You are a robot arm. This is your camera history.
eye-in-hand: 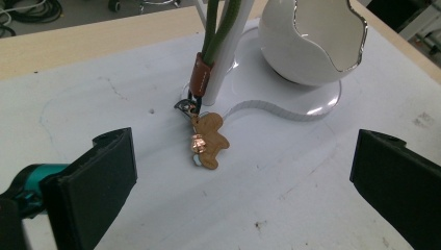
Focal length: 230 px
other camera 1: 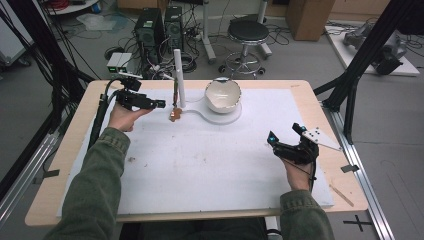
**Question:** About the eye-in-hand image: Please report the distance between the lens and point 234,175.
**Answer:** Roughly 230 millimetres

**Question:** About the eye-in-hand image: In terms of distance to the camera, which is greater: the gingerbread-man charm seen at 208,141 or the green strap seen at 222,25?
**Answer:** The gingerbread-man charm

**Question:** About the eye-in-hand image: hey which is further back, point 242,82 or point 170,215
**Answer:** Point 242,82

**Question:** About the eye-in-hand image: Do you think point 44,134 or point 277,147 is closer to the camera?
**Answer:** Point 44,134

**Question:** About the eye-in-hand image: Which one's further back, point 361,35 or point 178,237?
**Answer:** Point 361,35

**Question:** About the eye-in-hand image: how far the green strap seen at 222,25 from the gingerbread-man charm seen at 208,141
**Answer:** Roughly 113 millimetres

